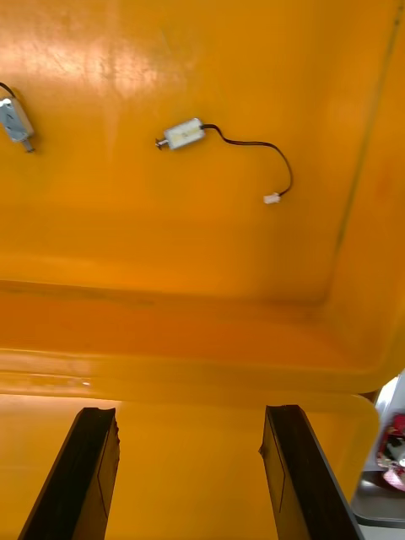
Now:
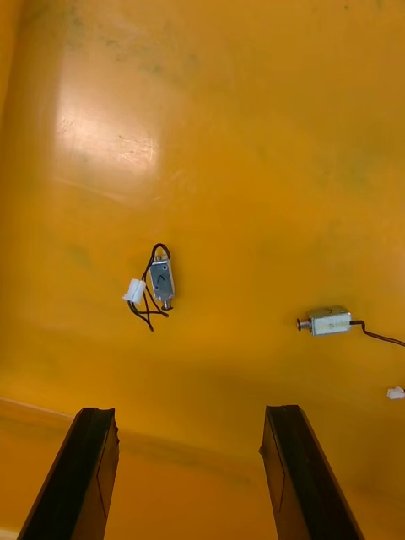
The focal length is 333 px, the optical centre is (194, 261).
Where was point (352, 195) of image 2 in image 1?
out of view
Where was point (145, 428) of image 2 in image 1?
[54, 276]
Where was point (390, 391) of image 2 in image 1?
[266, 197]
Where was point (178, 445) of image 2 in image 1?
[87, 286]
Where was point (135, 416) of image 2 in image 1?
[42, 266]
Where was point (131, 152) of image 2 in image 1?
out of view
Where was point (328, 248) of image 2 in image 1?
[167, 58]
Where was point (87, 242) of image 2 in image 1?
out of view
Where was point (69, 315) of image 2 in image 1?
out of view
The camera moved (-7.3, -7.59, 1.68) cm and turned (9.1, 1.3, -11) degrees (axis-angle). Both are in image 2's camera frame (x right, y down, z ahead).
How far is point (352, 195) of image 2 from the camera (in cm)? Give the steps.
Match in image 1: out of view, so can't triangulate
Estimated depth ≈ 17.4 cm
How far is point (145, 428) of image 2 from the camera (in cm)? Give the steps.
Match in image 1: (54, 276)
Lens distortion: small
Corrected for the turn = (54, 276) rotated by (-9.1, -1.3, 11) degrees = (38, 301)
Shift in y = 301 - 428 = -127 px
Pixels from centre = 301 - 261 = 40 px
Depth = (focal length · move down - pixels from centre · move ahead) / shift = (333 · (-7.59) - 40 · 1.68) / (-127) = (-2527.47 - 67.2) / (-127) = -2594.67 / (-127) = 20.4 cm
